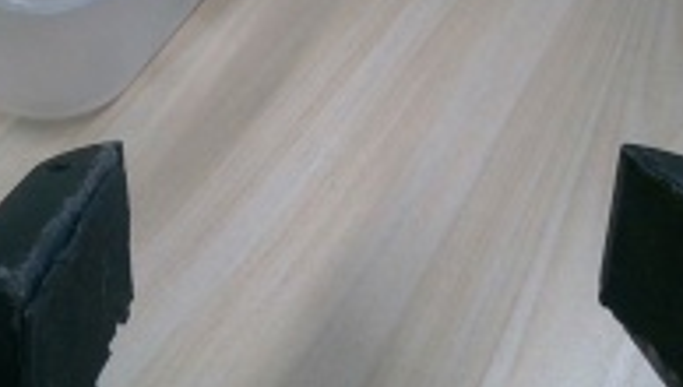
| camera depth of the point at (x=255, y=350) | 16.3 centimetres |
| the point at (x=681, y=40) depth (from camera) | 23.6 centimetres |
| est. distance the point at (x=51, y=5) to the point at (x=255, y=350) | 8.1 centimetres |
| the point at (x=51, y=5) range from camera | 13.2 centimetres |
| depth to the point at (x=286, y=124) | 19.2 centimetres |
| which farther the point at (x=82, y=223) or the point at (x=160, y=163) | The point at (x=160, y=163) |
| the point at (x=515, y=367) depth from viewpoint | 17.3 centimetres |
